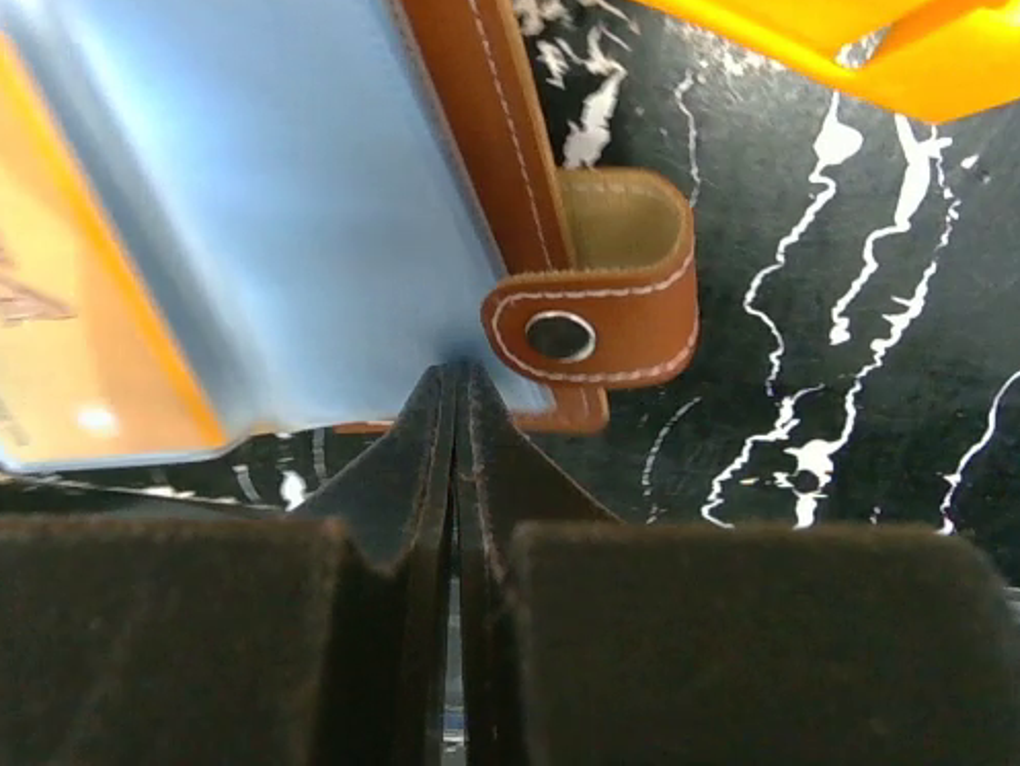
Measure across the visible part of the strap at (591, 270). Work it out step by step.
Physical span ~ 3.4 cm
Edge pixels: (591, 171), (591, 383)
Span in the image = 383 - 171 = 212 px
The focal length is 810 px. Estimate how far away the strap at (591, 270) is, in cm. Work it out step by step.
Distance = focal length * physical span / span in the image = 810 * 3.4 / 212 = 13.0 cm
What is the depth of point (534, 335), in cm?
12.8
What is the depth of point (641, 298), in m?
0.120
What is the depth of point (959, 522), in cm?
17.2
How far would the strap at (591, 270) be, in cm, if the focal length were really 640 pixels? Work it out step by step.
Distance = focal length * physical span / span in the image = 640 * 3.4 / 212 = 10.3 cm
